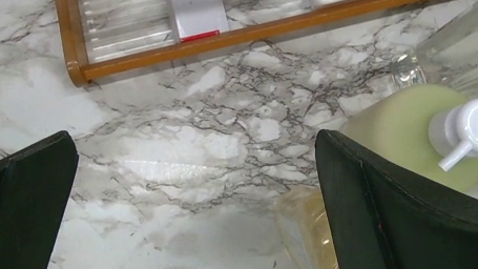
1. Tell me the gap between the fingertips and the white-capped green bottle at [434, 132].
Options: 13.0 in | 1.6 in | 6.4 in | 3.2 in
6.4 in
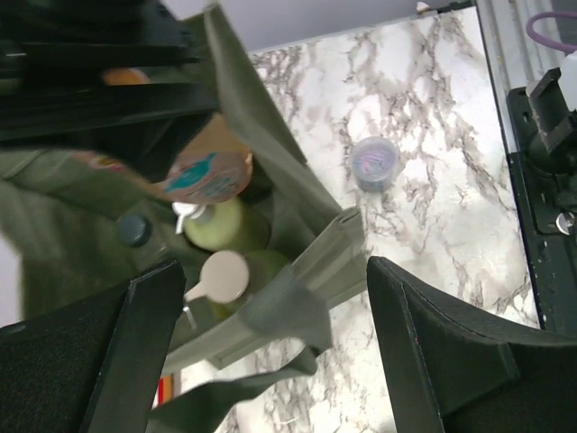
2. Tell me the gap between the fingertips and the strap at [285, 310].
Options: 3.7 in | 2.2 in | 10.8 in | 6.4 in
2.2 in
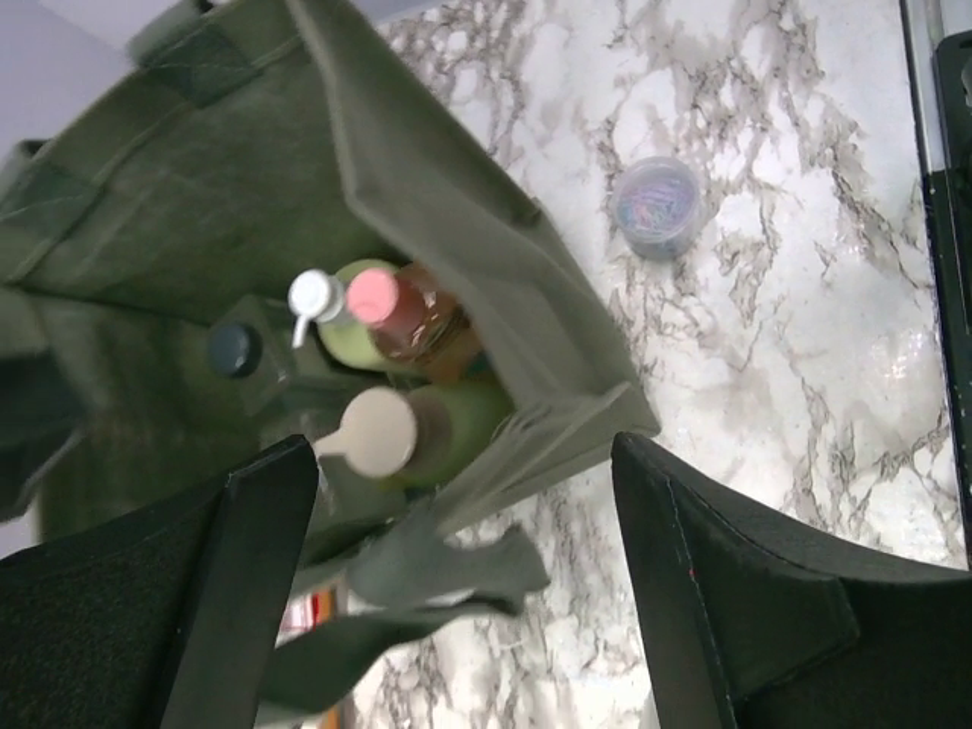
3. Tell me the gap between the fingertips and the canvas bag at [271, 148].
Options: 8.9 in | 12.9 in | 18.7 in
8.9 in
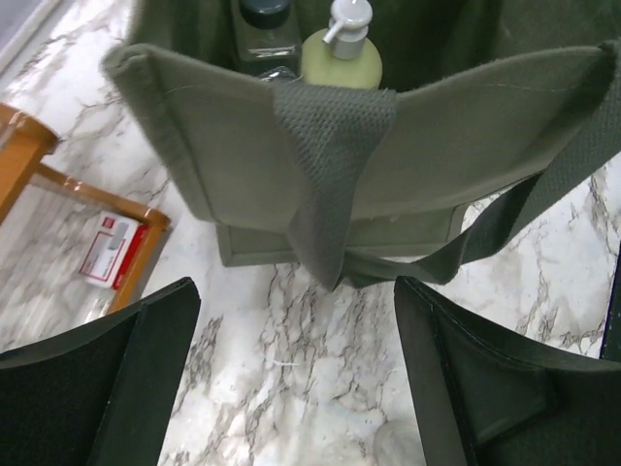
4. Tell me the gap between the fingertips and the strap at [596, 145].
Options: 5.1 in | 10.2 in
5.1 in
